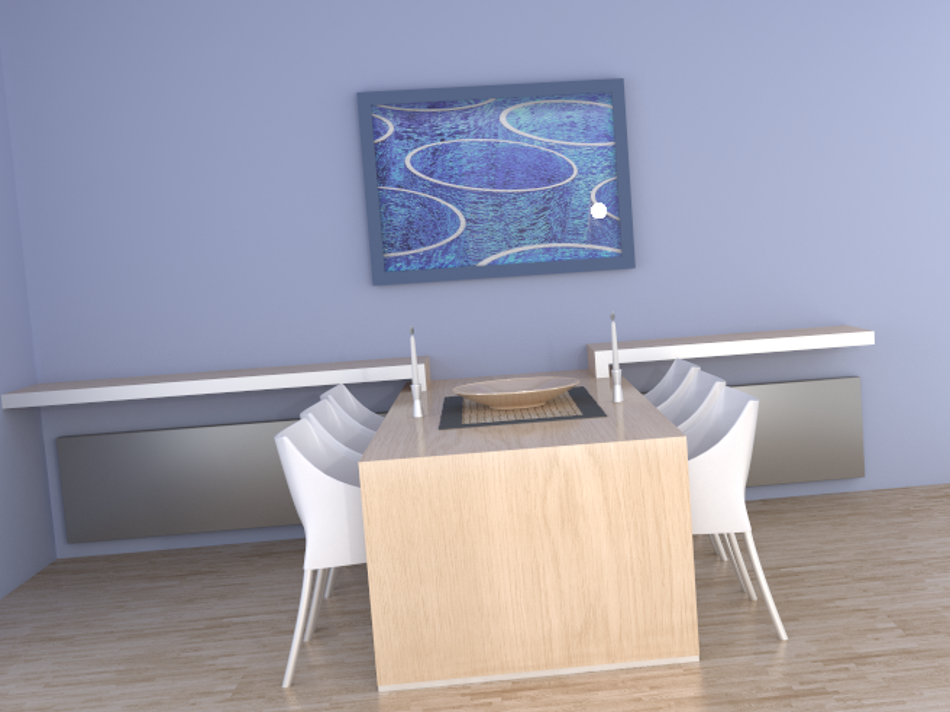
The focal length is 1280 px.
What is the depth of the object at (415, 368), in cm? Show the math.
Edges: (414, 328), (418, 418)
Physical size ≈ 33.8 cm
Apparent size = √((418 − 414)² + (418 − 328)²) = 90 px
Distance from the camera = focal length × physical size / apparent size = 1280 × 33.8 / 90 = 480.7 cm
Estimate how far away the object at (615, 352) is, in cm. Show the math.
Edges: (612, 312), (618, 402)
Physical size ≈ 34.5 cm
Apparent size = √((618 − 612)² + (402 − 312)²) = 90 px
Distance from the camera = focal length × physical size / apparent size = 1280 × 34.5 / 90 = 490.7 cm
